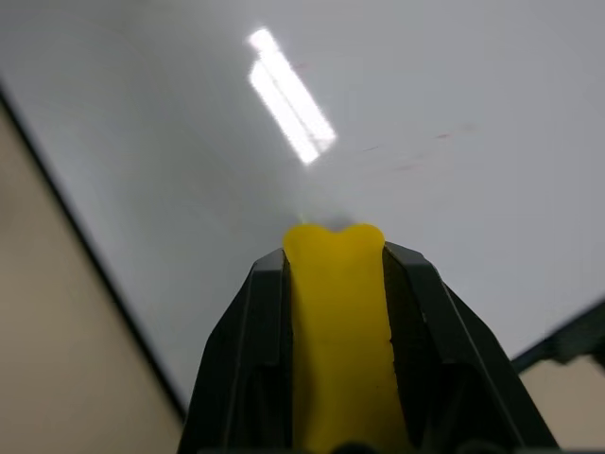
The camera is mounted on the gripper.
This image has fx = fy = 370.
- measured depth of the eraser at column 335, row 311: 0.086 meters
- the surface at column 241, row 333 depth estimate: 0.067 meters
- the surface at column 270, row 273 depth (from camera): 0.083 meters
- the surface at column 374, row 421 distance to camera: 0.077 meters
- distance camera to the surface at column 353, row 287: 0.087 meters
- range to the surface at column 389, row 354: 0.082 meters
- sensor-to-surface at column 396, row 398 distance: 0.078 meters
